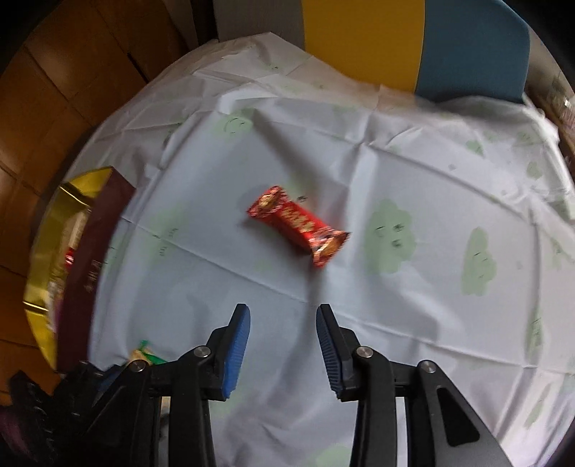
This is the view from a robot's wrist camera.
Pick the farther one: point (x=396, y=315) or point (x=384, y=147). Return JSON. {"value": "point (x=384, y=147)"}
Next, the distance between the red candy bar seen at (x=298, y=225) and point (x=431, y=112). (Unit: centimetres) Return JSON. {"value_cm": 59.2}
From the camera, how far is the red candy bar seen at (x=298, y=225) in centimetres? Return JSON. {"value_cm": 16.7}
